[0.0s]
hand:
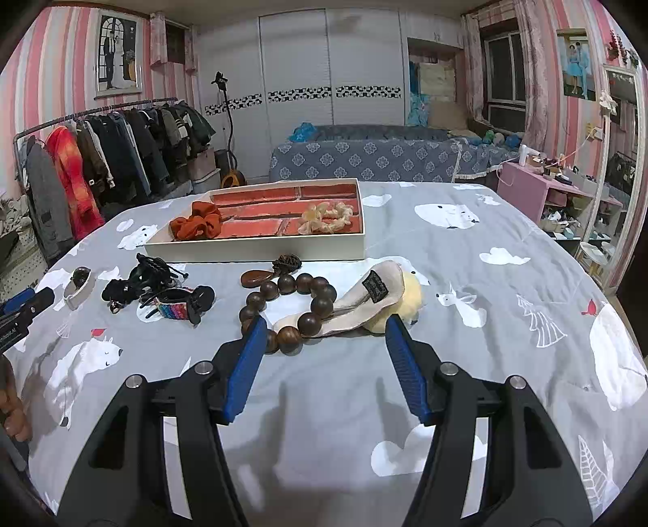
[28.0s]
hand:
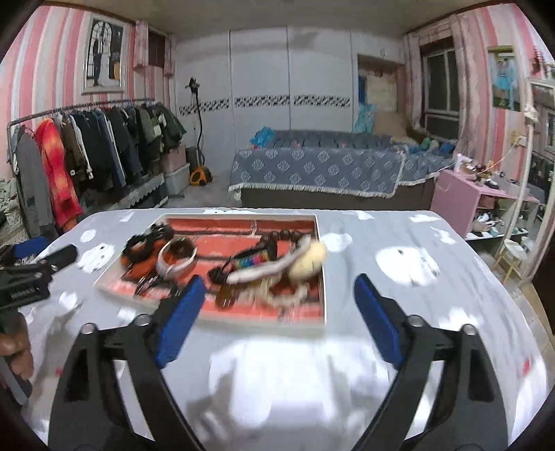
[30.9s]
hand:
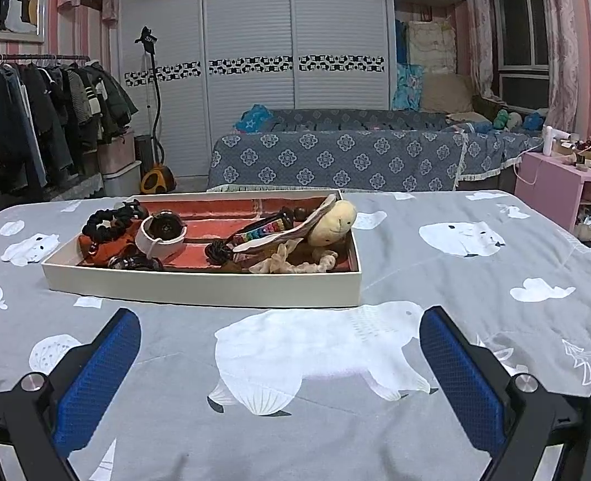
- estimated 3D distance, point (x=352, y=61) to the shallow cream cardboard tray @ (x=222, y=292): 3.474m
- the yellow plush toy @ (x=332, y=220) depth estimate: 0.331m
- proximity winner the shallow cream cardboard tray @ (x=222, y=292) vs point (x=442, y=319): point (x=442, y=319)
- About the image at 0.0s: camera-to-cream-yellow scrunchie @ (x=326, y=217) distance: 0.355m
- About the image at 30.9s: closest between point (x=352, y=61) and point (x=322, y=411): point (x=322, y=411)
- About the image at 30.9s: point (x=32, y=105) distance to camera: 1.361m
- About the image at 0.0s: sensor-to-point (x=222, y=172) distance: 3.066m
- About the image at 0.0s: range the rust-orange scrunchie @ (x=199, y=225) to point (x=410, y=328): 0.332m
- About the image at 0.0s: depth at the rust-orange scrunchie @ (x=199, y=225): 0.358m
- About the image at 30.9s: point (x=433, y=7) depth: 3.009m
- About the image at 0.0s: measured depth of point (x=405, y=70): 2.595m
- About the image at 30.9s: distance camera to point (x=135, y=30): 2.877m
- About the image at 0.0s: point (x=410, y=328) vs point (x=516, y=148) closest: point (x=410, y=328)
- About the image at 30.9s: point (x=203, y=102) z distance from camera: 3.282m
